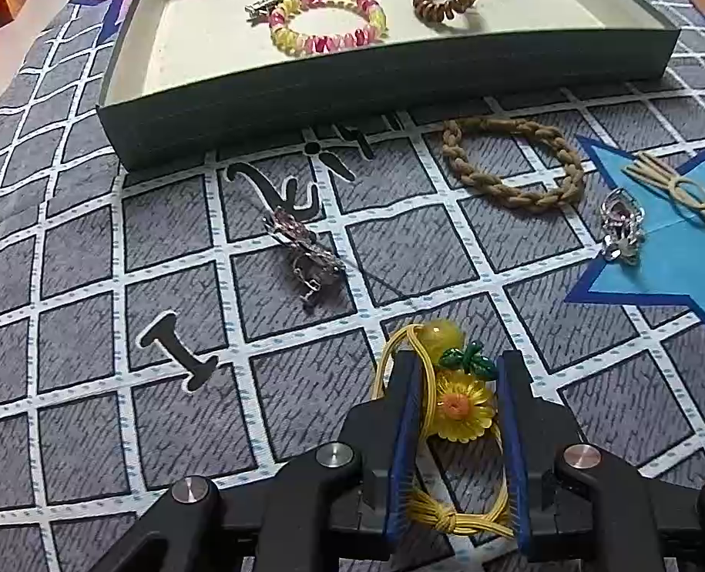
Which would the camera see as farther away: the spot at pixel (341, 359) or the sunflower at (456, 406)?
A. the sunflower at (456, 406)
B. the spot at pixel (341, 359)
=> B.
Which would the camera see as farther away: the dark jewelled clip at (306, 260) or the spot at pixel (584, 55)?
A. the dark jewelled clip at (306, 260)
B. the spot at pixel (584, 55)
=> B.
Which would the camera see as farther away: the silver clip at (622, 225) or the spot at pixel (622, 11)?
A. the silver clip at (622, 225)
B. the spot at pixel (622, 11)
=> B.
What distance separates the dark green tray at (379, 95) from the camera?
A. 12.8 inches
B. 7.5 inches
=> B.
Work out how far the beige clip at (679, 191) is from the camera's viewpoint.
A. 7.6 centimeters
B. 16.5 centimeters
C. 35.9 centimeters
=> B.
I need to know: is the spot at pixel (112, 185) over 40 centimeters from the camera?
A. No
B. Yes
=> A.
